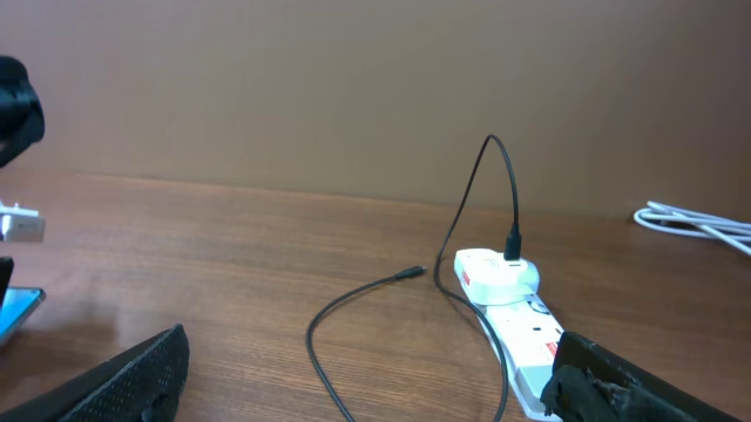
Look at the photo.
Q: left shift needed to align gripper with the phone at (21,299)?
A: yes
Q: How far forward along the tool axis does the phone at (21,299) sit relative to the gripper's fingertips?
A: 8 inches
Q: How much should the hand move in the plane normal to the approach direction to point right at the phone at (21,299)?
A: 12 inches to the left; 5 inches down
